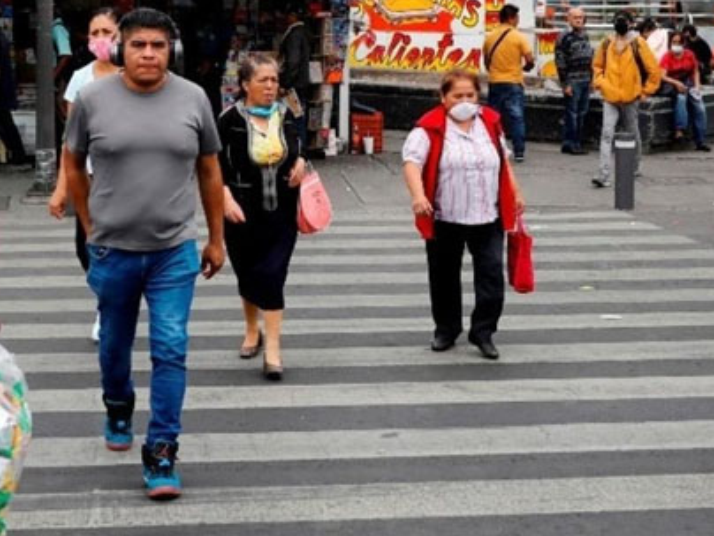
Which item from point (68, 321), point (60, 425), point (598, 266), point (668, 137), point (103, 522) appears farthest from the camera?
point (668, 137)

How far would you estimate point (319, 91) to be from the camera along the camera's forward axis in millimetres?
21230

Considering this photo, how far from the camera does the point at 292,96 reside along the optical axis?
41.7ft

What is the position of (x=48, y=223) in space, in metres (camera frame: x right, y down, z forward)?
(-2.65, -0.38, 16.18)

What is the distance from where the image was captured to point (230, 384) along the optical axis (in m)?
9.48

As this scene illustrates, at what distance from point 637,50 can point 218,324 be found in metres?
9.33

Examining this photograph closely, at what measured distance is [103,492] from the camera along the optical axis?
7.40 metres

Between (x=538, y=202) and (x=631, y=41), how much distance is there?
255 cm

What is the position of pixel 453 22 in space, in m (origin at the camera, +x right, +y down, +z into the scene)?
(1.34, -3.42, 26.48)

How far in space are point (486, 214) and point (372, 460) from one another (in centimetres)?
265

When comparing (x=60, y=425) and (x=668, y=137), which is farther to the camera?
(x=668, y=137)

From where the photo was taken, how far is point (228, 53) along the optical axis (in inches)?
853

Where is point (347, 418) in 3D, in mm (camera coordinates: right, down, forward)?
(-45, 694, 8739)

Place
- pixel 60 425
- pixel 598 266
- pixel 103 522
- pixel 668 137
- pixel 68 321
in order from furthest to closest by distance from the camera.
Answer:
pixel 668 137 → pixel 598 266 → pixel 68 321 → pixel 60 425 → pixel 103 522

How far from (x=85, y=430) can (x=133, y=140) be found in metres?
1.71

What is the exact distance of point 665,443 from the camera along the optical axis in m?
8.33

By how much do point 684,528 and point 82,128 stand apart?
2764 millimetres

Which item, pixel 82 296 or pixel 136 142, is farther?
pixel 82 296

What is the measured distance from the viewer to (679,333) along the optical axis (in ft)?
36.2

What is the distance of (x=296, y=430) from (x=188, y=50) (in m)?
14.1

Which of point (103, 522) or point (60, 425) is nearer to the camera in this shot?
point (103, 522)

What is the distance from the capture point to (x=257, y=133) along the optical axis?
947 cm

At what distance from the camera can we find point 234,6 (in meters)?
21.7
